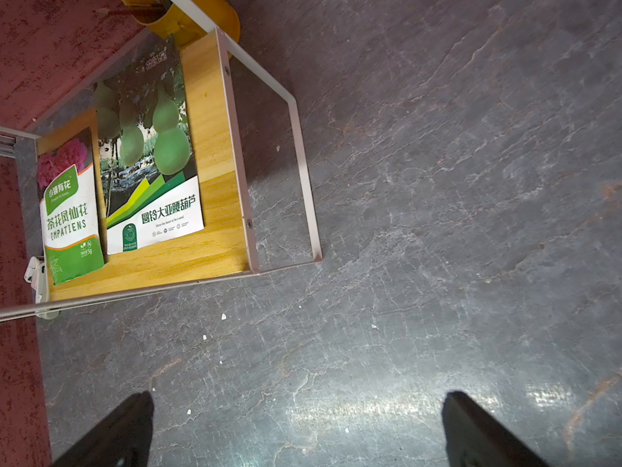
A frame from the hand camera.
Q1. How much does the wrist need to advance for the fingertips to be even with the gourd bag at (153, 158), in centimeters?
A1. 22.9 centimeters.

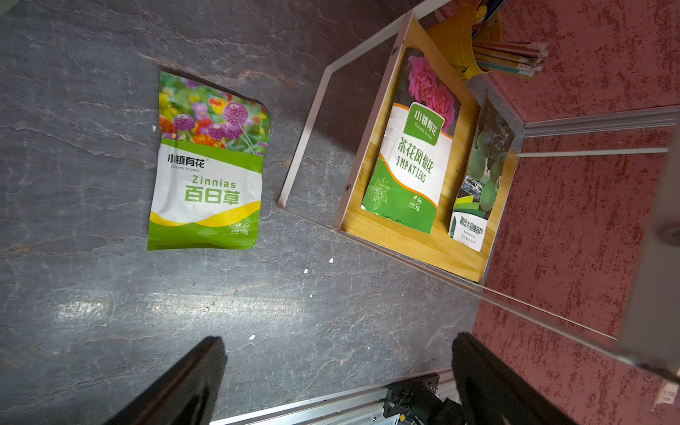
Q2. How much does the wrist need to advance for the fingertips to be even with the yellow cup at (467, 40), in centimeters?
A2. 35.3 centimeters.

